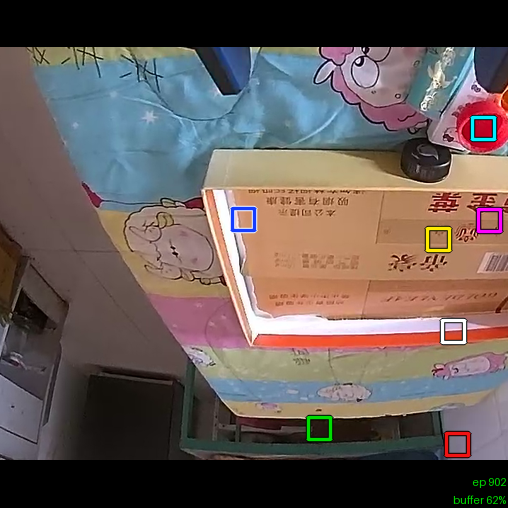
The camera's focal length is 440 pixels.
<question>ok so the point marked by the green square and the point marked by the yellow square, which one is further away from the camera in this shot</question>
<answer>The point marked by the green square</answer>
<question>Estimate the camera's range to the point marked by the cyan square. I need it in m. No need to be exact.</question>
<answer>Around 0.21 meters</answer>
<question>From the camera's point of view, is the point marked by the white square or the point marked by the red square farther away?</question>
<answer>The point marked by the red square</answer>
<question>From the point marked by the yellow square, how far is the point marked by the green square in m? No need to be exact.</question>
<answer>Around 1.83 meters</answer>
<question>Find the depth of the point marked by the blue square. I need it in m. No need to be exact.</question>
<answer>Around 0.32 meters</answer>
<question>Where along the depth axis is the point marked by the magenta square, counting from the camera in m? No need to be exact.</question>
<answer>Around 0.29 meters</answer>
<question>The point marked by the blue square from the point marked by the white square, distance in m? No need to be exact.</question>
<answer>Around 0.25 meters</answer>
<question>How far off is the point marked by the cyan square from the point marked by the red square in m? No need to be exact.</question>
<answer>Around 1.06 meters</answer>
